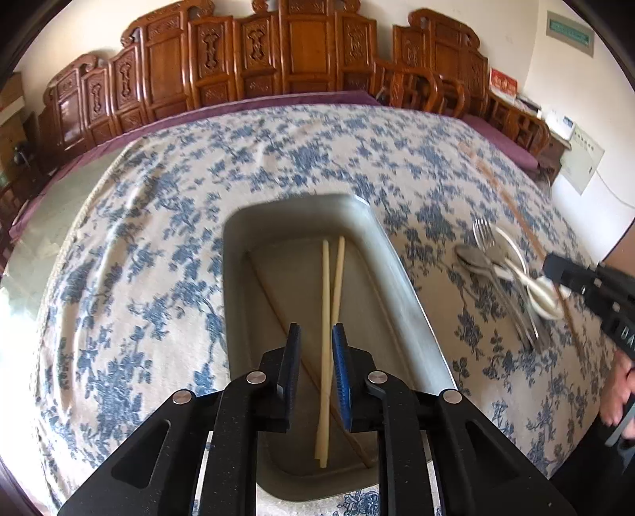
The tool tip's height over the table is 57 mm.
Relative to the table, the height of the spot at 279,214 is 39 mm.
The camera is 184 mm above the table.
